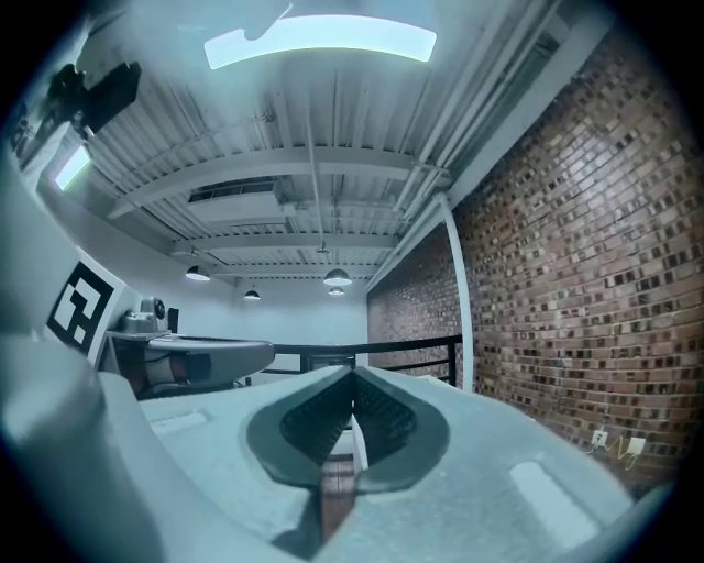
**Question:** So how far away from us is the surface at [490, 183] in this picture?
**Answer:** 1.12 metres

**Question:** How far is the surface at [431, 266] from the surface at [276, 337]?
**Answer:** 4.83 metres

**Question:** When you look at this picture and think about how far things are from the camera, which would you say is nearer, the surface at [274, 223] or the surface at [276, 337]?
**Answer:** the surface at [274, 223]

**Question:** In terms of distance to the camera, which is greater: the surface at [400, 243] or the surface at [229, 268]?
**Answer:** the surface at [229, 268]

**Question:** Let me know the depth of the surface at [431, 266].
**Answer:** 2.22 metres

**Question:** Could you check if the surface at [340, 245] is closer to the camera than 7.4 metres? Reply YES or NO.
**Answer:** YES

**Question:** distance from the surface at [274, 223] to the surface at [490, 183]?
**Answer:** 2.76 metres

